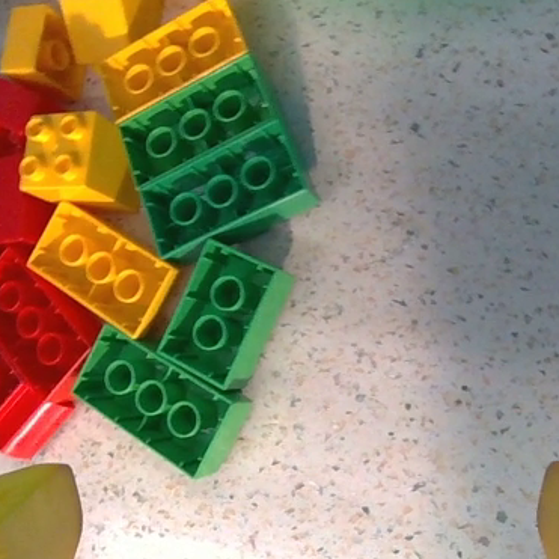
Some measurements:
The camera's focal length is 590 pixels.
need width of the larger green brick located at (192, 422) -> Around 30 millimetres across.
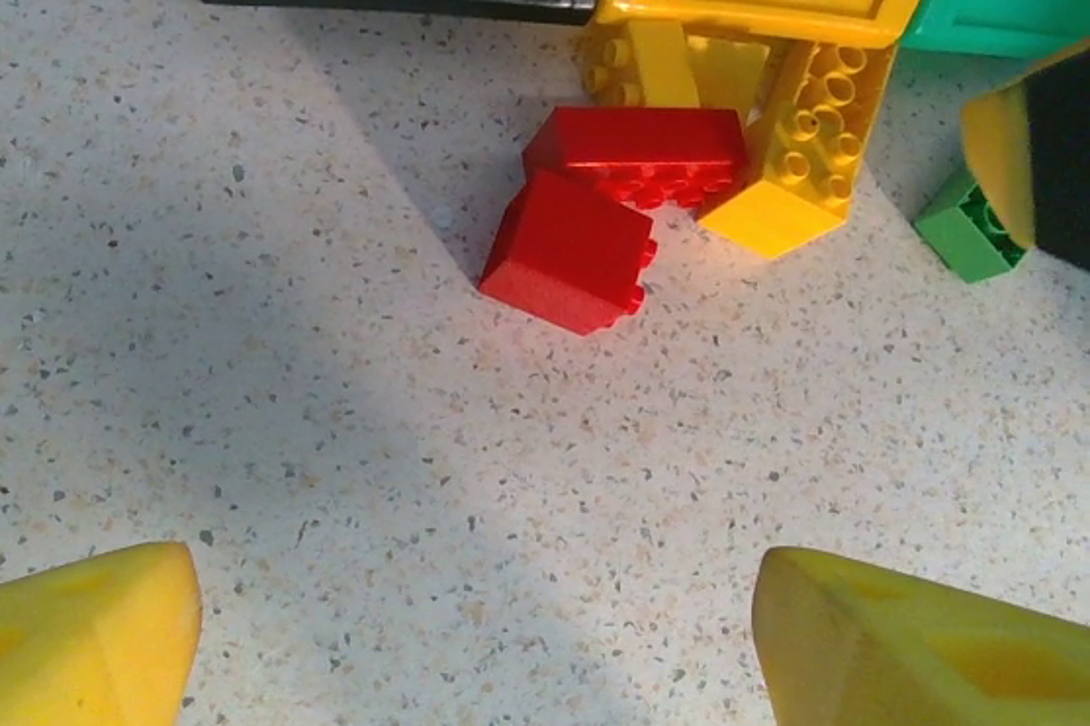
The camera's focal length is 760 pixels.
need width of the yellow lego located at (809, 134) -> Around 34 millimetres across.
